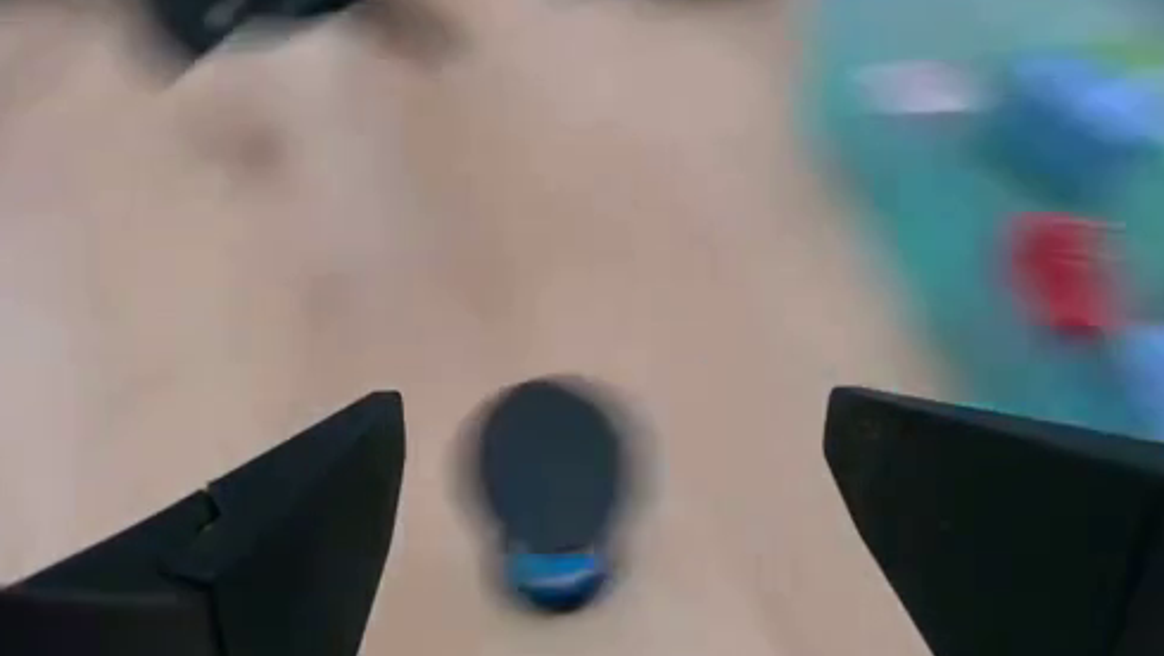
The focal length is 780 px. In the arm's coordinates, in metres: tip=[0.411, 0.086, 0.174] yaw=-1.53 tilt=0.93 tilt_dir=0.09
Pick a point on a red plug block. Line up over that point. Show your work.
Red plug block: pixel (1060, 274)
Spot straight below the gripper: (617, 638)
Error right in the image ≈ 0.160 m
Error up in the image ≈ 0.110 m
Image right, in the arm's axes = (cos(yaw), sin(yaw)) = (cos(-1.53), sin(-1.53)) = (0.041, -0.999)
Image up, in the arm's axes = (-sin(yaw), cos(yaw)) = (0.999, 0.041)
Move = error right × image right + error up × image up = 0.160 × (0.041, -0.999) + 0.110 × (0.999, 0.041) = (0.116, -0.155) m
Goal = tip + move = (0.411, 0.086) + (0.116, -0.155) = (0.527, -0.069) m
Distance to move = √(0.116² + (-0.155)²) = 0.194 m
Lined up before moving (within 0.02 m)? 0.194 ≥ 0.02, so no
